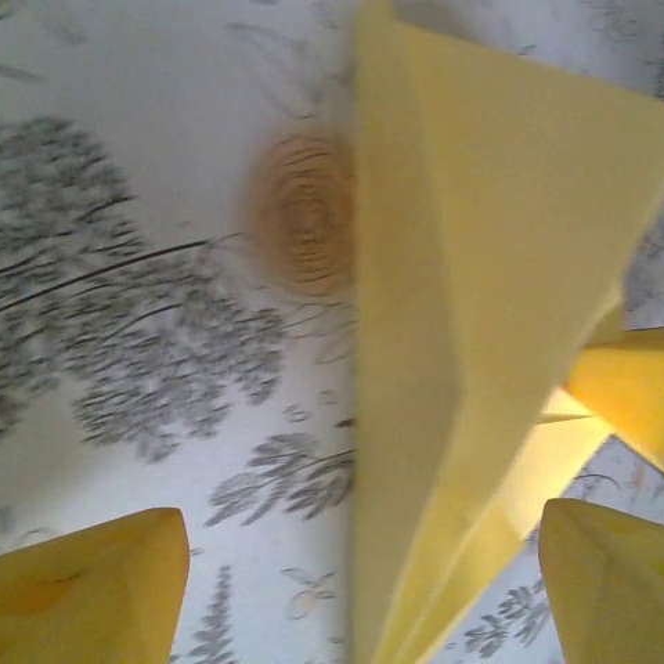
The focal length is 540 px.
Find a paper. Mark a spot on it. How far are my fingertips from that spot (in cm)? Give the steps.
Where the fingertips would meet: at (363, 530), depth ~ 9.4 cm
Paper: at (501, 201), depth ~ 10.9 cm
Ahead = object depth - fingertip depth = 10.9 - 9.4 = 1.5 cm
Right of the fingertips ~ 2.8 cm
Down from the fingertips ~ -6.1 cm
Total distance = sqrt(ahead**2 + right**2 + down**2) = sqrt(1.5**2 + 2.8**2 + (-6.1)**2) = 6.9 cm
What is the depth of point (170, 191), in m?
0.11
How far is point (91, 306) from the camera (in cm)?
10.2
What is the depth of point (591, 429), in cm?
16.9
